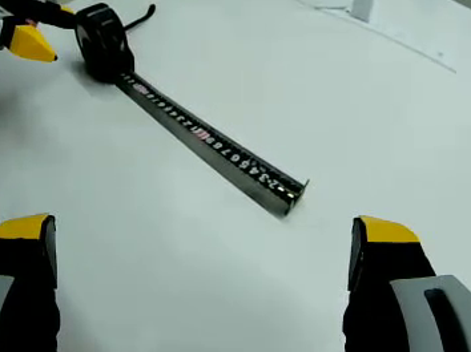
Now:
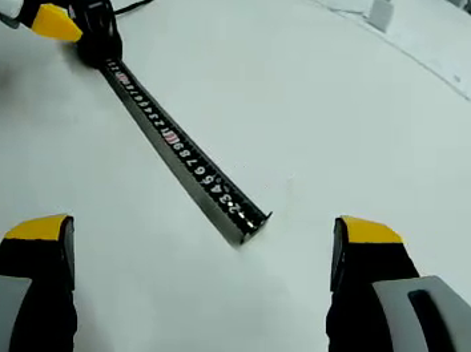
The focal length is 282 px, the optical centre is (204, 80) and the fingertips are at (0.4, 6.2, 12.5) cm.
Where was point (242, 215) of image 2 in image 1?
[282, 189]
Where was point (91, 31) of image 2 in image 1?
[104, 48]
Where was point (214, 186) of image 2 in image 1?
[251, 169]
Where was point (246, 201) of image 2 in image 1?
[283, 176]
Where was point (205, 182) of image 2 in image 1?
[242, 167]
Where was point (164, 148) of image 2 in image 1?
[197, 144]
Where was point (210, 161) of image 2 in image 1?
[242, 148]
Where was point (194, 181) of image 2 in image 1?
[233, 167]
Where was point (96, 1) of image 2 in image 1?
[107, 19]
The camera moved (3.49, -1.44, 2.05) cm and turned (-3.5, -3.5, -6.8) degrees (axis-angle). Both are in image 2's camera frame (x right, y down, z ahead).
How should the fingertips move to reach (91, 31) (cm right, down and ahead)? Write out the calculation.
In image 1: (104, 48)
Lens distortion: too large to triangulate
Depth by eye ≈ 28.9 cm
Right of the camera ≈ -12.4 cm
Down from the camera ≈ -5.5 cm
Offset = (right, down, depth) − fingertips = (-12.4, -5.5, 28.9) − (0.4, 6.2, 12.5) = (-12.8, -11.7, 16.4) cm
Is that point where the fingertips would close? no
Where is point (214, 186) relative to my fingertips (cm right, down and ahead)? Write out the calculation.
In image 1: (251, 169)
Lens distortion: small
Corrected for the turn = (251, 169) rotated by (3.5, 3.5, 6.8) degrees = (258, 157)
Parallax in x = 258 − 214 = 44 px
Pixels from centre = 258 − 204 = 54 px
Depth = (focal length × move right − pixels from centre × move ahead) ÷ parallax = (282 × 3.49 − 54 × 2.05) ÷ 44 = (984.18 − 110.7) ÷ 44 = 873.48 ÷ 44 = 19.9 cm
Right of the camera ≈ 0.8 cm
Down from the camera ≈ 7.8 cm
Offset = (right, down, depth) − fingertips = (0.8, 7.8, 19.9) − (0.4, 6.2, 12.5) = (0.4, 1.6, 7.4) cm
Is that point where the fingertips would close? no
